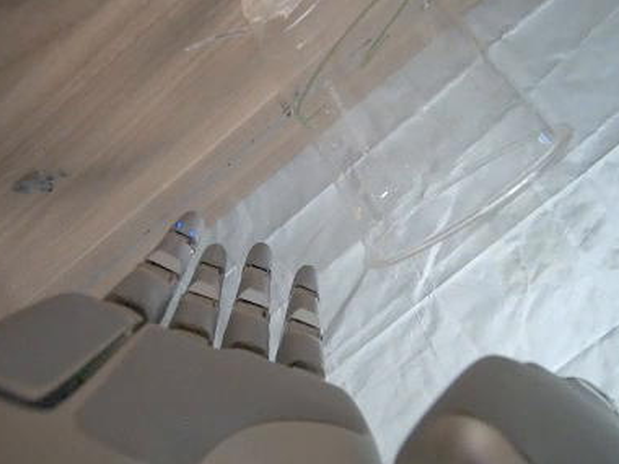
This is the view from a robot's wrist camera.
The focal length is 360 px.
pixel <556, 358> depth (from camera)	66.3cm
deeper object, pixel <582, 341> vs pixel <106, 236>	pixel <582, 341>
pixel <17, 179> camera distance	14.6cm
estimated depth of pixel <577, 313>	66.4cm
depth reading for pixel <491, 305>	65.6cm
